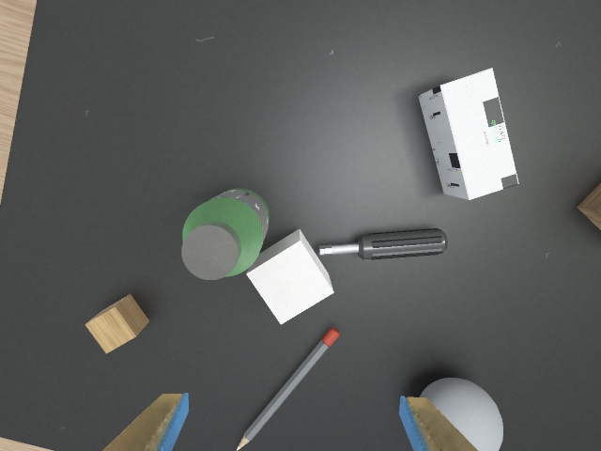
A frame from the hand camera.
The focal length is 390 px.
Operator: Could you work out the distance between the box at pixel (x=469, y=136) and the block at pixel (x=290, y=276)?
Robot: About 0.157 meters, straight-line.
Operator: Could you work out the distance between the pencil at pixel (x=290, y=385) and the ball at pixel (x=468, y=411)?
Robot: About 0.142 meters, straight-line.
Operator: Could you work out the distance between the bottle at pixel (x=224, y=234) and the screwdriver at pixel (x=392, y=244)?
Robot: About 0.151 meters, straight-line.
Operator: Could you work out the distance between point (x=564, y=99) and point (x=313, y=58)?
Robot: About 0.201 meters, straight-line.
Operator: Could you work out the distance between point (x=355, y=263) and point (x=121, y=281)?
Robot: About 0.197 meters, straight-line.
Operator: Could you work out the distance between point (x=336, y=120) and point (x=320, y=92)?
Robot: About 0.025 meters, straight-line.
